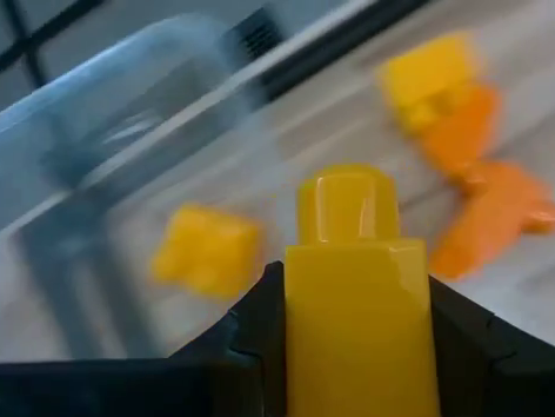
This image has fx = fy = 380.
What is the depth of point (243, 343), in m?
0.063
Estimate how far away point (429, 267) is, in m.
0.272
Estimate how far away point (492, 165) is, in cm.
27.0
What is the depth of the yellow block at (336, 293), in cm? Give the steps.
Real span ~ 3.1 cm
Endpoints: (286, 295), (428, 292)
Apparent span = sqrt((428 - 286)**2 + (295 - 292)**2) = 142 px
Depth = focal length * real span / apparent span = 380 * 3.1 / 142 = 8.3 cm
